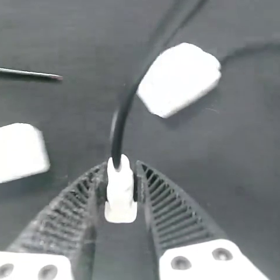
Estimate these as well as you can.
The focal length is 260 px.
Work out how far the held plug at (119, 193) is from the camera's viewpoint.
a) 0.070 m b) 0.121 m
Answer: b) 0.121 m
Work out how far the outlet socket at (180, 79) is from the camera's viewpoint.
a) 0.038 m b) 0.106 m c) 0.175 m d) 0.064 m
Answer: c) 0.175 m
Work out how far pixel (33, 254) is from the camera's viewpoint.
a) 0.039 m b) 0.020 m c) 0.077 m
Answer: c) 0.077 m
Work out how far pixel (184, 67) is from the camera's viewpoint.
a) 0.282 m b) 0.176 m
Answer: b) 0.176 m
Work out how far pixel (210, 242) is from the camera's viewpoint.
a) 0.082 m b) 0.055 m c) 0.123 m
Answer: a) 0.082 m
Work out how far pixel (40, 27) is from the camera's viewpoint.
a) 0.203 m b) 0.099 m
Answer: a) 0.203 m
